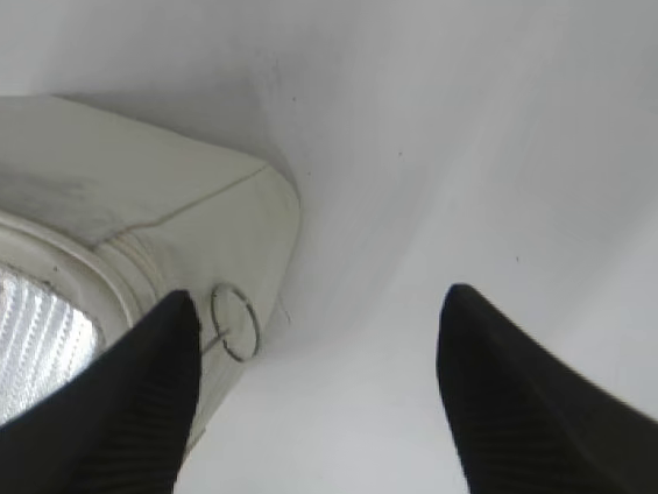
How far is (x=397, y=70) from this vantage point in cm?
26.2

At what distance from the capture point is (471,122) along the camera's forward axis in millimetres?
260

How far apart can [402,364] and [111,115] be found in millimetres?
198

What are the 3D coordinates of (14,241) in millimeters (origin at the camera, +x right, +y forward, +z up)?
(-84, 153, 1)

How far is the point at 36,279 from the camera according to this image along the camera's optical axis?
15.4 centimetres

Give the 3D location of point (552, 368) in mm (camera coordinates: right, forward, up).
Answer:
(33, 87, -18)

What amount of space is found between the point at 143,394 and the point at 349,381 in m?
0.227

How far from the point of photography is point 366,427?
31.1 centimetres

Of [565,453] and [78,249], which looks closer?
[565,453]

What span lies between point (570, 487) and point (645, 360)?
0.236 m

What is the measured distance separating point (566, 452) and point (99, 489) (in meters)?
0.055

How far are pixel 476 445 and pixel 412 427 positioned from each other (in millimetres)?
213

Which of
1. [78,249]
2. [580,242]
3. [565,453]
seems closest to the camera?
[565,453]

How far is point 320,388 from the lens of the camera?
312mm

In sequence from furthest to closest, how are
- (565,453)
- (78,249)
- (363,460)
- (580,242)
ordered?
1. (363,460)
2. (580,242)
3. (78,249)
4. (565,453)

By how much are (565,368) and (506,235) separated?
18.8cm

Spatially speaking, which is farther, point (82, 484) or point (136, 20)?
point (136, 20)

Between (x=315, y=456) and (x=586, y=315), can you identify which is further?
(x=315, y=456)

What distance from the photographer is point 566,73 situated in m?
0.246

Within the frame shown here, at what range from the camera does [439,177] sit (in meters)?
0.270

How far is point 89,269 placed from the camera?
151mm

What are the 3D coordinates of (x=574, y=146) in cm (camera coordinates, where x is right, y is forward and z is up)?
(10.8, 25.3, 4.5)

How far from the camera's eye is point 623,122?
246mm
